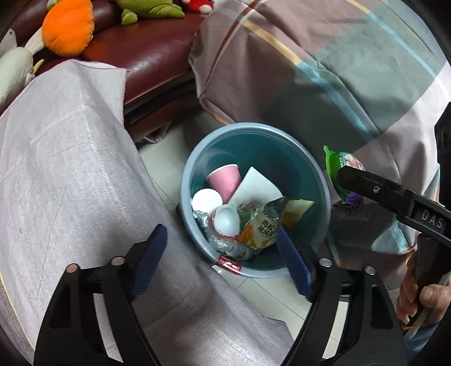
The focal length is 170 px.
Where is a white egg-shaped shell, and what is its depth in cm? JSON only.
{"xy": [227, 220], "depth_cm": 26.0}
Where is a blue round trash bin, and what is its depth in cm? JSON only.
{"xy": [324, 194], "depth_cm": 24.7}
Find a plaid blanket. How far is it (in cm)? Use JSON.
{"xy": [324, 70], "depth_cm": 17.4}
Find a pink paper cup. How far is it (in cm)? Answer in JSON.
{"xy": [225, 180], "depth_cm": 32.2}
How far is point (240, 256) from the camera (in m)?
0.289
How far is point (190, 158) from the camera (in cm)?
22.4
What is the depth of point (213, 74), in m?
0.290
